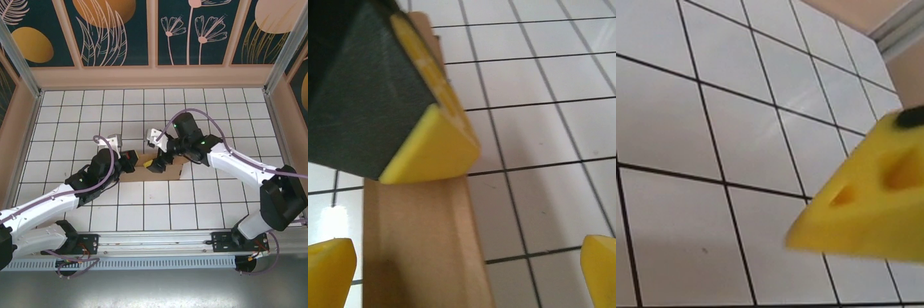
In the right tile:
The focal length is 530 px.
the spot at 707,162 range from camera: 0.411 m.
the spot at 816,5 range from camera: 0.746 m.
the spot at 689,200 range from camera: 0.375 m.
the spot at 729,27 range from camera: 0.544 m.
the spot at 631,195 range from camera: 0.337 m.
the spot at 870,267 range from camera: 0.507 m.
